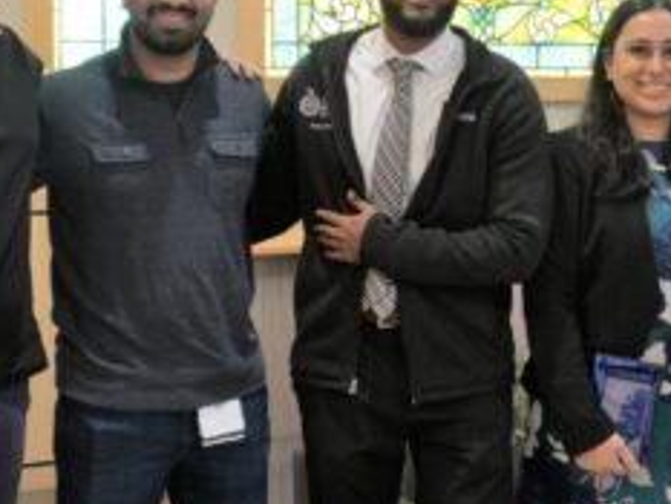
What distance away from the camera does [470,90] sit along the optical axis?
88.1 inches

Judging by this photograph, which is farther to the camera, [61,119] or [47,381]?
[47,381]

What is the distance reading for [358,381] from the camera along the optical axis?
2.23m

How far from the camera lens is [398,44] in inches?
89.6

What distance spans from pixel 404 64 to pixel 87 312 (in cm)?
64

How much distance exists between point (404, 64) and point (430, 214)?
0.25 meters

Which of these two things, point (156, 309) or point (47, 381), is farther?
point (47, 381)

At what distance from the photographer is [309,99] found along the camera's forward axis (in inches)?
89.7

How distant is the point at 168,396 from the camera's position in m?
2.26

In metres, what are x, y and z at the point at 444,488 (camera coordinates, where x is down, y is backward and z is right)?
(0.39, -2.26, 0.18)

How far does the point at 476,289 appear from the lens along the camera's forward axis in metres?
2.23

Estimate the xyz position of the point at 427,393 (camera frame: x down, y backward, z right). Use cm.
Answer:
(22, -219, 15)

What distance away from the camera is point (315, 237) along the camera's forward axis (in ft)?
7.46

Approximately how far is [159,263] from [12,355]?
0.27m

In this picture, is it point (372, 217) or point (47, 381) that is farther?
point (47, 381)

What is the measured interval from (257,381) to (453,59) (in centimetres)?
63

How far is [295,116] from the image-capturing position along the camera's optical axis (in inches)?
91.6

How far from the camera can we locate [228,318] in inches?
91.1

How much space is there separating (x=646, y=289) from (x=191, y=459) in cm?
80

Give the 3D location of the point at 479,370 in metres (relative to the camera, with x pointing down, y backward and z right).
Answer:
(0.19, -2.22, 0.23)

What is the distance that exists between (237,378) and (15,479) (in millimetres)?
369
